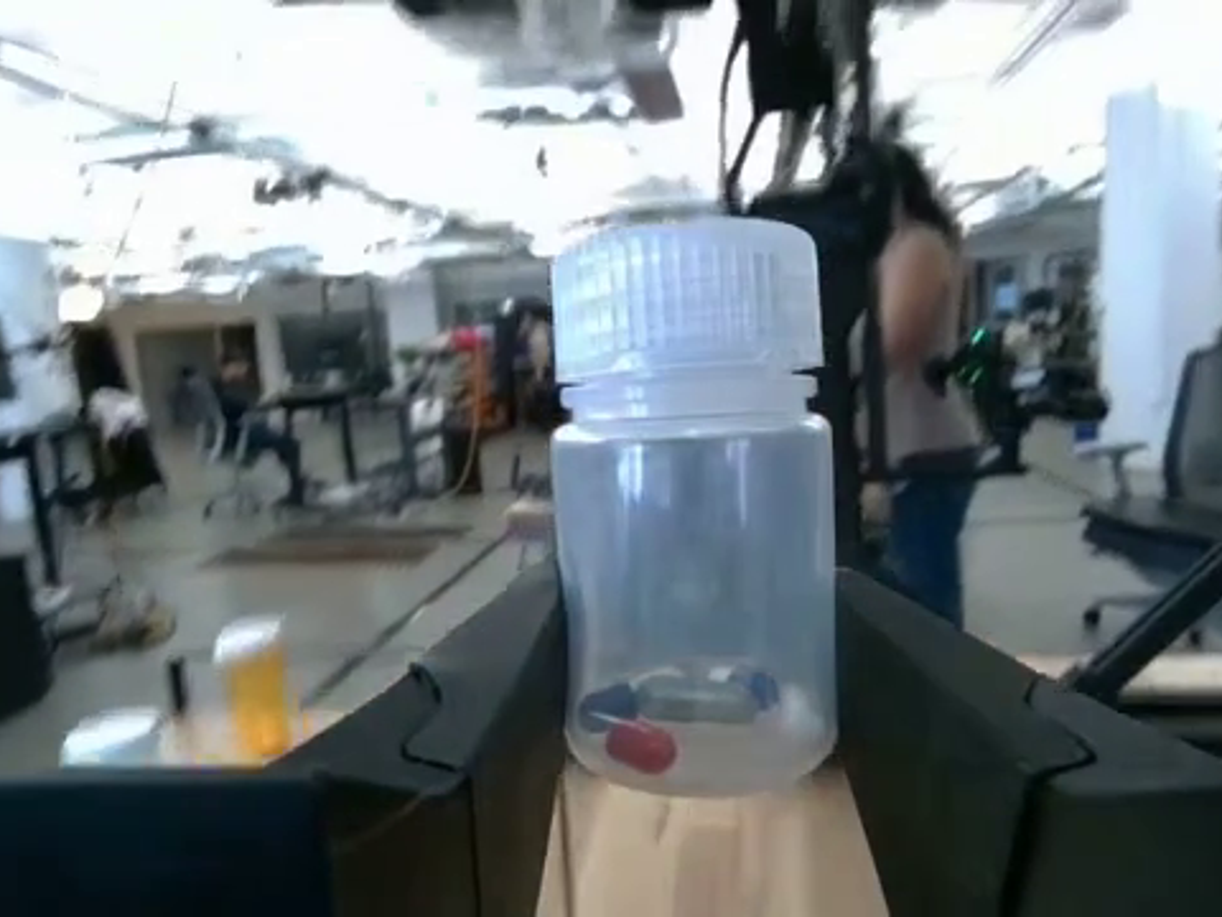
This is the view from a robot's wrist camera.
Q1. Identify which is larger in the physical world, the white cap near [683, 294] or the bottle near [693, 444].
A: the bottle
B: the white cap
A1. A

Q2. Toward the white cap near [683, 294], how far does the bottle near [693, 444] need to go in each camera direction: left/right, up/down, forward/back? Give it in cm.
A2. left 0.1 centimeters / up 1.7 centimeters / forward 0.1 centimeters

